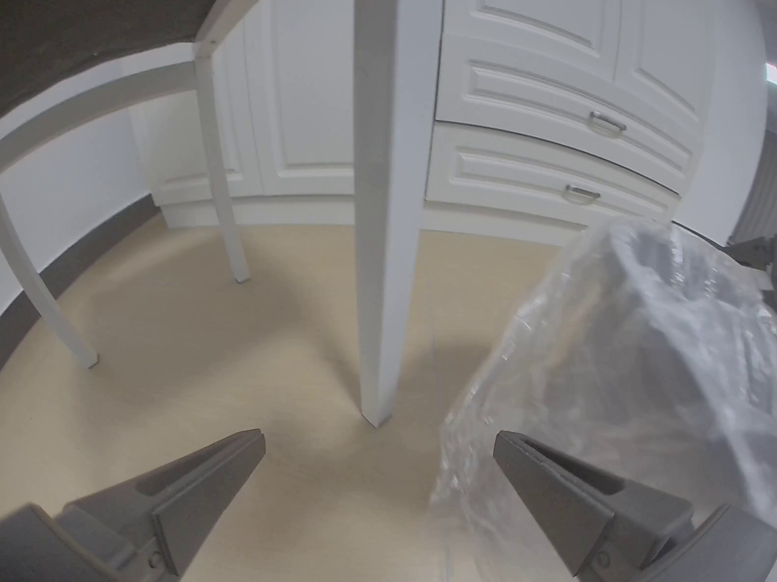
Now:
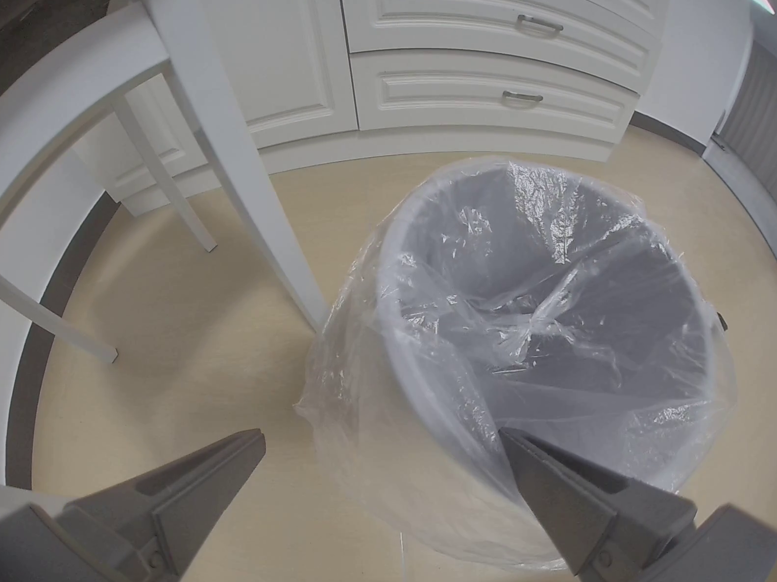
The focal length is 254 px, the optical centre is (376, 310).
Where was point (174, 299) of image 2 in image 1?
[183, 321]
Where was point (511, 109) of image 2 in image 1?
[569, 203]
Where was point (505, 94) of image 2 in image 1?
[567, 187]
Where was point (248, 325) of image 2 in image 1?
[266, 377]
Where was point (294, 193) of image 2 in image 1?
[346, 246]
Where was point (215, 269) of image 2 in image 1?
[241, 302]
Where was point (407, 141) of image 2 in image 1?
[468, 220]
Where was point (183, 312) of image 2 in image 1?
[189, 338]
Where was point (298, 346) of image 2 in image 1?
[330, 421]
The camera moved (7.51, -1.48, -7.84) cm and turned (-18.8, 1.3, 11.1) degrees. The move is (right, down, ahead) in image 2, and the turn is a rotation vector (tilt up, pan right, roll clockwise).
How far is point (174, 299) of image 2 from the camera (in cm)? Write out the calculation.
Match in image 1: (183, 321)
Lens distortion: too large to triangulate
Depth ≈ 43.9 cm
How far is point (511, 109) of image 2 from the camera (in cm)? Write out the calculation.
Match in image 1: (569, 203)
Lens distortion: too large to triangulate
Depth ≈ 47.6 cm
